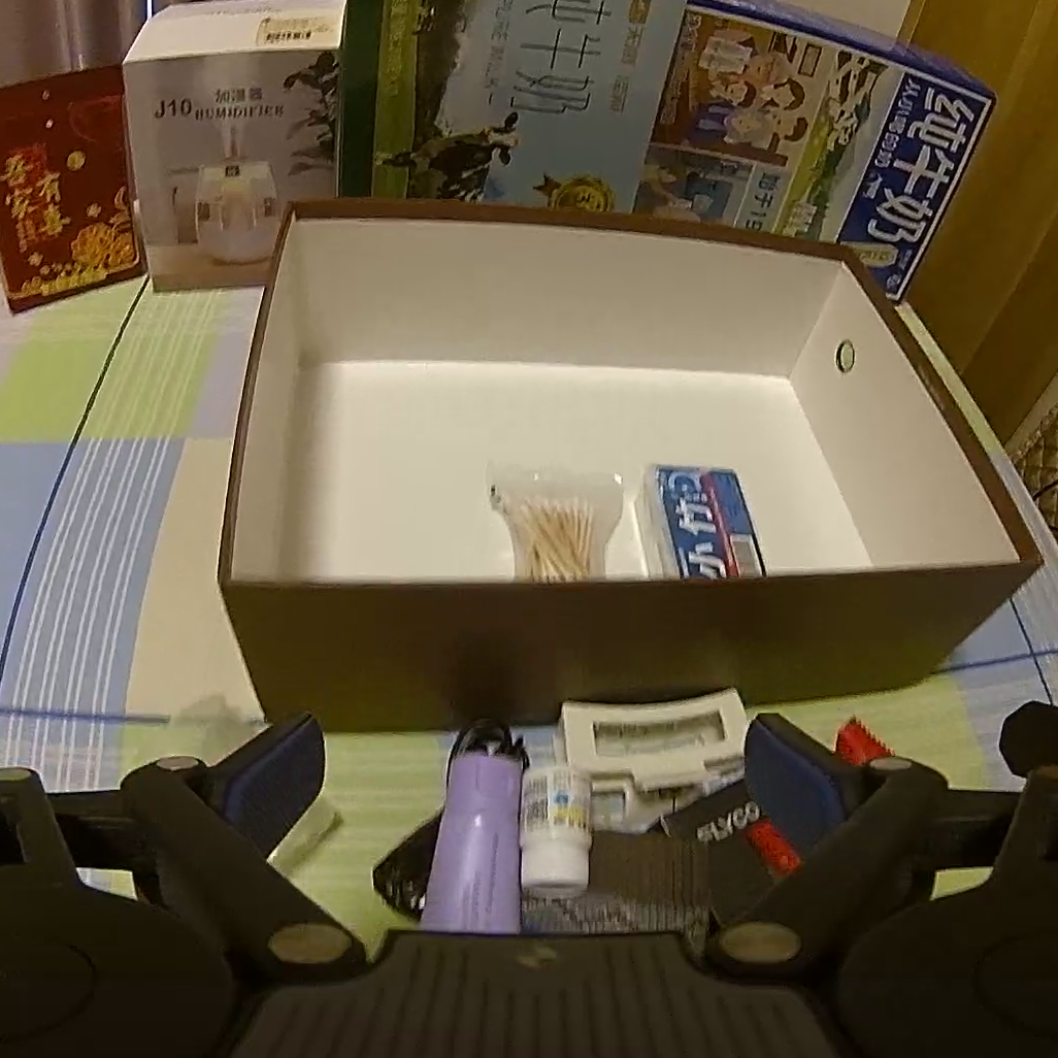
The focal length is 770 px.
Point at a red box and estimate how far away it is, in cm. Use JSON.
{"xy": [57, 188], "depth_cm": 39.6}
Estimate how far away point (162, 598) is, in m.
0.35
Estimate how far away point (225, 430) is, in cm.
41.7
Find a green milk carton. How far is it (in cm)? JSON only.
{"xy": [505, 59], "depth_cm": 39.6}
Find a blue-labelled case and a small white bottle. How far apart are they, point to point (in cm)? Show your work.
Blue-labelled case: pixel (703, 535), depth ≈ 38.5 cm
Small white bottle: pixel (554, 827), depth ≈ 26.6 cm
Difference in the image plane ≈ 13.2 cm
Depth difference = 38.5 − 26.6 = 11.9 cm
Total distance = √(difference in the image plane² + depth difference²) = √(13.2² + 11.9²) = 17.8 cm
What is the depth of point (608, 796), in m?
0.33
